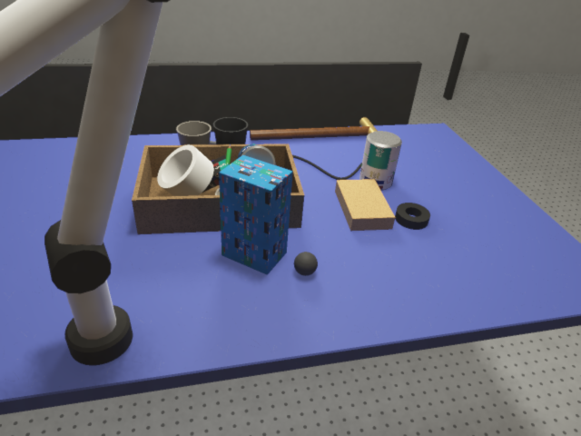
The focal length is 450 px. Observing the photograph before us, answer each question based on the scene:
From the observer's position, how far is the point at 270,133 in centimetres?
113.3

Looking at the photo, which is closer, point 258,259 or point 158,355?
point 158,355

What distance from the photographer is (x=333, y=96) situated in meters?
1.42

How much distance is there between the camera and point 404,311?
707 millimetres

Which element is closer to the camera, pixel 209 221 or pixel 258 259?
pixel 258 259

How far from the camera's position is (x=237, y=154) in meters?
0.96

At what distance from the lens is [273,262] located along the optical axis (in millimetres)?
759

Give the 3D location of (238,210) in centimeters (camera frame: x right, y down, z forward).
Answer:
(-8.1, -1.2, 70.6)

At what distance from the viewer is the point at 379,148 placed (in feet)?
3.04

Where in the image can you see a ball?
(305,263)

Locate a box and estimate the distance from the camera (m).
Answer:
(364, 205), 0.883 m

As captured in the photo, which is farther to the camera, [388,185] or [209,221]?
[388,185]

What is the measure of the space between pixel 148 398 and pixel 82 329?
3.219ft

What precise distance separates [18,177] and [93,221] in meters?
0.58

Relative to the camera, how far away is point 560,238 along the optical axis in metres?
0.89

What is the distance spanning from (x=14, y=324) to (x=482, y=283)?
28.68 inches

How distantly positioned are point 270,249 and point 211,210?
0.15 metres

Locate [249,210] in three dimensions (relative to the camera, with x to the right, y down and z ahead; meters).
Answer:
(-0.063, -0.012, 0.695)

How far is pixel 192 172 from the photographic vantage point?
2.691ft
